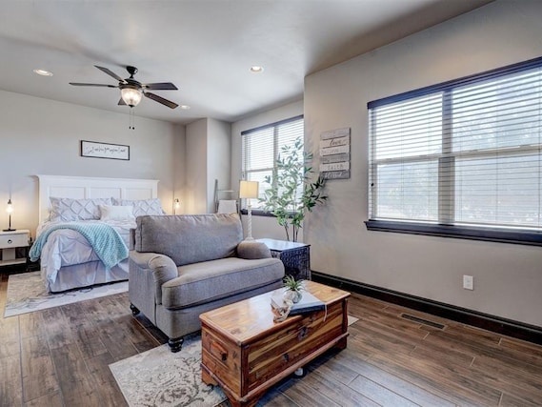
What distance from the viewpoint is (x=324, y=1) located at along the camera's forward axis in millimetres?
2332

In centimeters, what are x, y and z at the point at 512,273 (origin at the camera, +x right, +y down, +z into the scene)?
(193, 55, 224)

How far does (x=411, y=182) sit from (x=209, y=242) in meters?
2.11

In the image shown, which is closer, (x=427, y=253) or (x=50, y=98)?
(x=427, y=253)

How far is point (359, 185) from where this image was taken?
10.6 feet

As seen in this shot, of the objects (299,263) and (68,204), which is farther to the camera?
(68,204)

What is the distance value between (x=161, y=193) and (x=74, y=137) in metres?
1.82

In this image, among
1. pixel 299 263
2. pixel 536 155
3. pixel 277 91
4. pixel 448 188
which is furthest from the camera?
pixel 277 91

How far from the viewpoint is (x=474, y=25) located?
241cm

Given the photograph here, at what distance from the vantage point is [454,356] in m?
1.99

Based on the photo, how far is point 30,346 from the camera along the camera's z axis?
2.13 metres

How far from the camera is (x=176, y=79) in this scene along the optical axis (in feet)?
12.8

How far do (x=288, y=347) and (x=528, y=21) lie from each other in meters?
2.96

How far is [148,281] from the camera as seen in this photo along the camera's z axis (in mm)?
2300

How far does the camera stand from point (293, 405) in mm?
1523

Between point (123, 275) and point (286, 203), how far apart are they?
2.38 meters

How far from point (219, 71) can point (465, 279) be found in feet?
11.6

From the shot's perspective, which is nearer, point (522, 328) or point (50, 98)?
point (522, 328)

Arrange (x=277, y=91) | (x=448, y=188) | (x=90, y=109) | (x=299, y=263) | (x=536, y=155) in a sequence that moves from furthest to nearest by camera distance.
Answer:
(x=90, y=109), (x=277, y=91), (x=299, y=263), (x=448, y=188), (x=536, y=155)

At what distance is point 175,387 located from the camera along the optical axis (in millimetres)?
1671

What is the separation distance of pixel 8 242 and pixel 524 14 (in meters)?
6.31

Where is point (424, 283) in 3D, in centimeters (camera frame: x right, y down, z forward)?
(148, 77, 273)

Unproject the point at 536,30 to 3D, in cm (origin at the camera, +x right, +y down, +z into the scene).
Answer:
(201, -130, 213)
